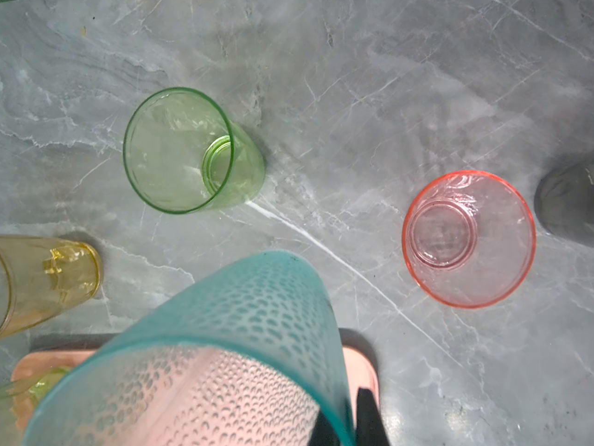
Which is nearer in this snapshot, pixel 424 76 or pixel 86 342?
pixel 424 76

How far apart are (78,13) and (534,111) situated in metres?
0.466

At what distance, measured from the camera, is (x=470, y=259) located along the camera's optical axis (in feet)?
0.869

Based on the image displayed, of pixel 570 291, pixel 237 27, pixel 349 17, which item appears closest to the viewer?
pixel 570 291

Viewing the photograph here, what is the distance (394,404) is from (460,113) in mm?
263

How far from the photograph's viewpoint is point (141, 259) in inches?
13.87

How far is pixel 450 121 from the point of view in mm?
271

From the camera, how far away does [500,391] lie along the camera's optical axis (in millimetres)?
259

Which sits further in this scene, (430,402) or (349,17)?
(349,17)

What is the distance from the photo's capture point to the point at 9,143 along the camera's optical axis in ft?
1.286

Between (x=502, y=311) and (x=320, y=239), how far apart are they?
0.179m

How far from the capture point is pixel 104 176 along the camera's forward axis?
363 millimetres

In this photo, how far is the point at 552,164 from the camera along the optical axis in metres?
0.249

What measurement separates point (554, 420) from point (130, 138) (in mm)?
414

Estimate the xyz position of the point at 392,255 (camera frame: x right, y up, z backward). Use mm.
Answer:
(93, -29, -285)

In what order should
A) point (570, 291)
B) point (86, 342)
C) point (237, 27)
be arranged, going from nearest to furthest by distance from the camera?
point (570, 291)
point (237, 27)
point (86, 342)

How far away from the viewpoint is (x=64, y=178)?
1.231 feet

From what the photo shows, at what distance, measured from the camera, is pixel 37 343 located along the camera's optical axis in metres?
0.385

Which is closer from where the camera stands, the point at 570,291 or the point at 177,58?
the point at 570,291

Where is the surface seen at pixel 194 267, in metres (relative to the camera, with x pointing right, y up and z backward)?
(-0.100, -0.042, -0.337)

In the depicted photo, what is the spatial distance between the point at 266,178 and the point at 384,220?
0.122m

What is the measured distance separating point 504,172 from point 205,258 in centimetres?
29.7

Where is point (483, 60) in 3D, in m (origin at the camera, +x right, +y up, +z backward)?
(0.171, 0.139, -0.264)
